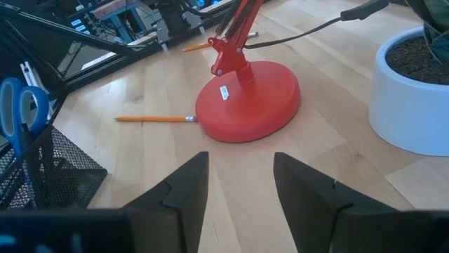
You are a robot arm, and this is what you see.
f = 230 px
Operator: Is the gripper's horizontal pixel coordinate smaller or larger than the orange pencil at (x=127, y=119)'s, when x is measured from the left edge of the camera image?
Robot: larger
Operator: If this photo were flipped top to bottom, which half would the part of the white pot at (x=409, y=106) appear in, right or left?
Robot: right
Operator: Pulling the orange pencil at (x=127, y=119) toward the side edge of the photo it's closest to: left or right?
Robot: left
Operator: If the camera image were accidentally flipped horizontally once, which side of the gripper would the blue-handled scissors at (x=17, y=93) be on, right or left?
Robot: right
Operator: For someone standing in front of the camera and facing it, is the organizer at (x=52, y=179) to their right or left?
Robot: right
